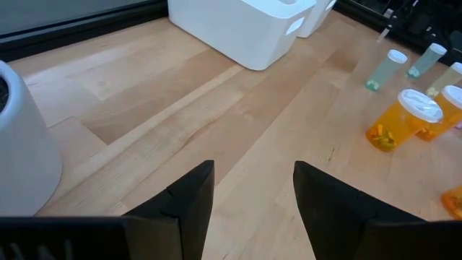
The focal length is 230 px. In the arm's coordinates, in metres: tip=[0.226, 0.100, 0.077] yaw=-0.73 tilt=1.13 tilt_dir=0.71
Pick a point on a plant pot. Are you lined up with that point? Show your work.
Plant pot: at (31, 162)
Where the gripper would land if lowered straight down: (215, 236)
Offset right in the picture ≈ -0.117 m
Offset up in the picture ≈ 0.016 m
Picture right, in the arm's axes = (cos(yaw), sin(yaw)) = (cos(-0.73), sin(-0.73)) = (0.745, -0.667)
Picture up, in the arm's axes = (-sin(yaw), cos(yaw)) = (0.667, 0.745)
Move = offset right × picture right + offset up × picture up = -0.117 × (0.745, -0.667) + 0.016 × (0.667, 0.745) = (-0.076, 0.090) m
Goal = tip + move = (0.226, 0.100) + (-0.076, 0.090) = (0.150, 0.190) m
Distance to move = √((-0.076)² + 0.090²) = 0.118 m
Lined up (within 0.02 m)? 0.118 ≥ 0.02, so no
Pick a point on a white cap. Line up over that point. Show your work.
White cap: at (419, 105)
Where the gripper would land if lowered straight down: (215, 236)
Offset right in the picture ≈ 0.197 m
Offset up in the picture ≈ 0.126 m
Picture right, in the arm's axes = (cos(yaw), sin(yaw)) = (cos(-0.73), sin(-0.73)) = (0.745, -0.667)
Picture up, in the arm's axes = (-sin(yaw), cos(yaw)) = (0.667, 0.745)
Move = offset right × picture right + offset up × picture up = 0.197 × (0.745, -0.667) + 0.126 × (0.667, 0.745) = (0.231, -0.038) m
Goal = tip + move = (0.226, 0.100) + (0.231, -0.038) = (0.457, 0.062) m
Distance to move = √(0.231² + (-0.038)²) = 0.234 m
Lined up before the move (within 0.02 m)? 0.234 ≥ 0.02, so no
